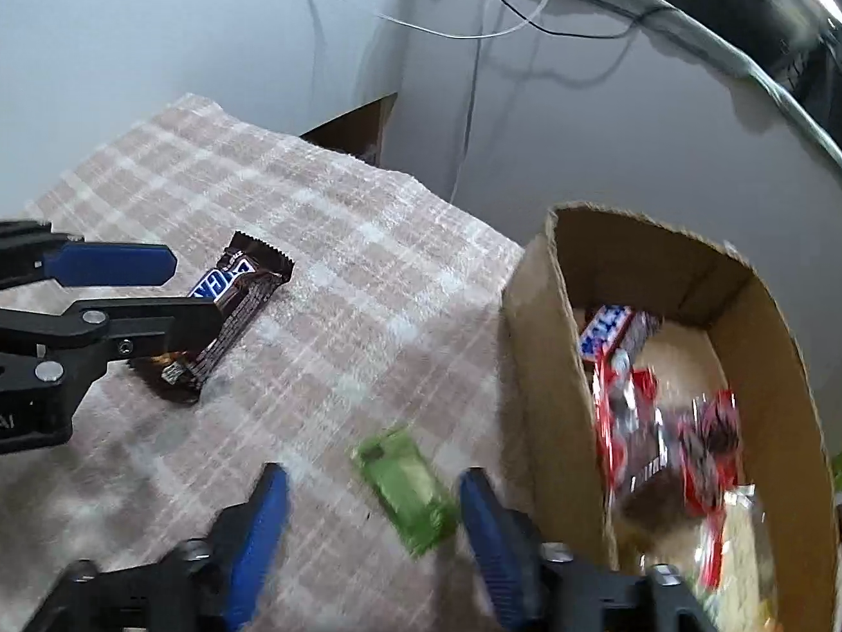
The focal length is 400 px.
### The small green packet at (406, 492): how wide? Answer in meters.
0.024 meters

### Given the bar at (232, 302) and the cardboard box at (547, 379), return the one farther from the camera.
the bar

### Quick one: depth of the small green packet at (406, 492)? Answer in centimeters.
14.3 centimeters

